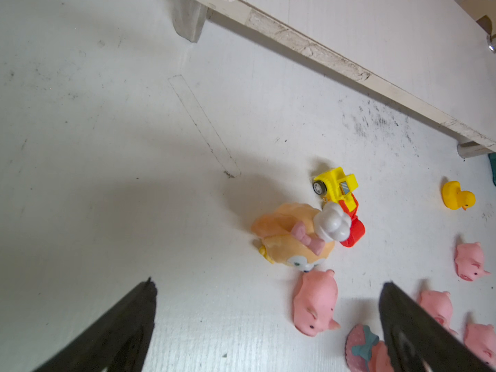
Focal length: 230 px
Input: left or right for the orange animal @ [290, 241]
Output: I'm going with right.
